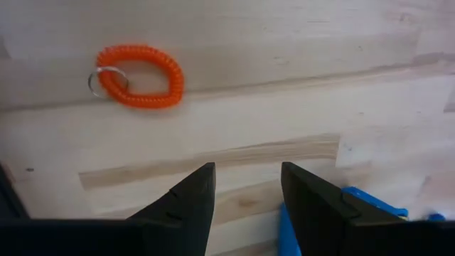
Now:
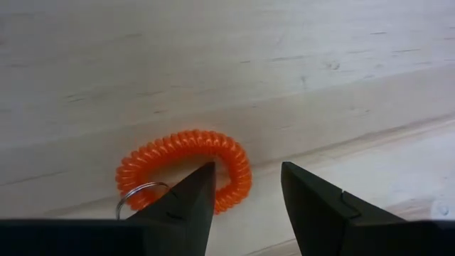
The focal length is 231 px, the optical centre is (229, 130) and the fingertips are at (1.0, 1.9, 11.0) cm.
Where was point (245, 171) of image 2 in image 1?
[180, 87]
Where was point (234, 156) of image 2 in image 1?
[175, 74]
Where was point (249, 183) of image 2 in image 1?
[180, 96]
